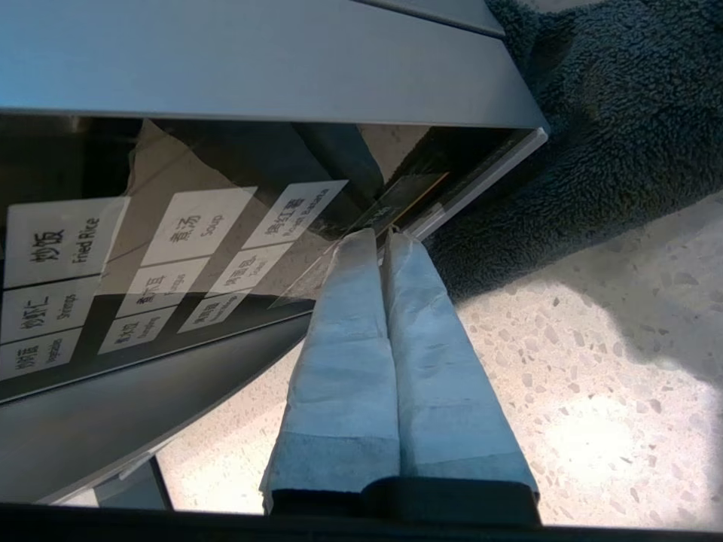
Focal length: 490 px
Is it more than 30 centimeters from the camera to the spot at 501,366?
no
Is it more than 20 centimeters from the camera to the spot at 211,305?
no
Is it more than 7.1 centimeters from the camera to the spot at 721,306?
yes
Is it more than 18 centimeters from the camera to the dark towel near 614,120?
no
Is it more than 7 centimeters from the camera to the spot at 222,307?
yes
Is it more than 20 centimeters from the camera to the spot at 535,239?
no
